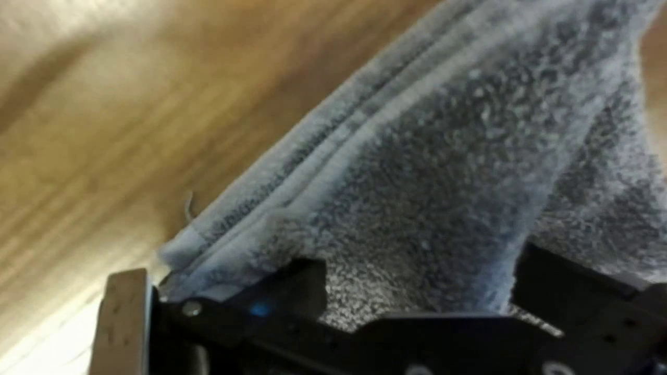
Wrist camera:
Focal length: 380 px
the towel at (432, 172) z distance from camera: 0.127 m
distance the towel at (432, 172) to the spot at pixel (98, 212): 0.116 m
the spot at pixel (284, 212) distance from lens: 0.128 m
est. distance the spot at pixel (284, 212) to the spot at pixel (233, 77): 0.047 m
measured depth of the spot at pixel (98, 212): 0.134 m
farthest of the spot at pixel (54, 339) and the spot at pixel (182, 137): the spot at pixel (54, 339)
